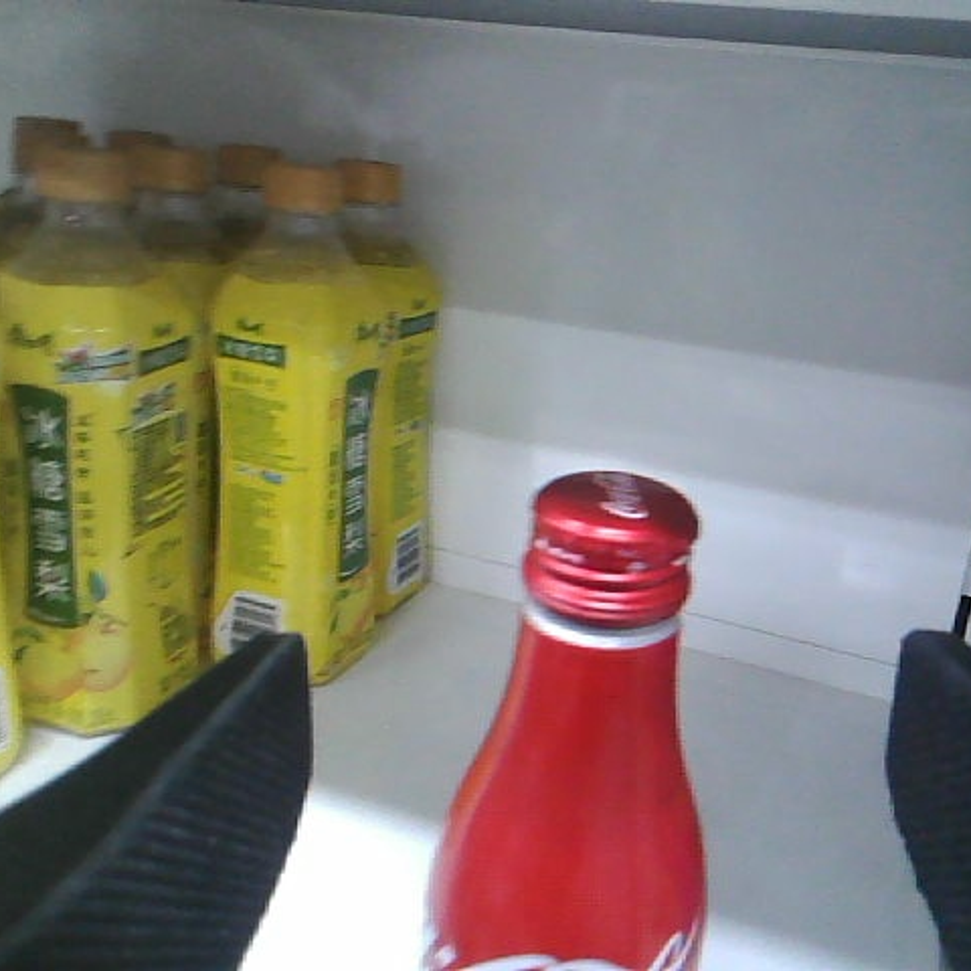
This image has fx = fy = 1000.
Question: What distance along the pointing axis separates the jaws from the coke at (x=575, y=812)?
Answer: 3.6 centimeters.

Question: Say the move that gets the fingers lined up with the coke at (x=575, y=812).
Answer: Left by 0.5 centimeters / down by 4.8 centimeters.

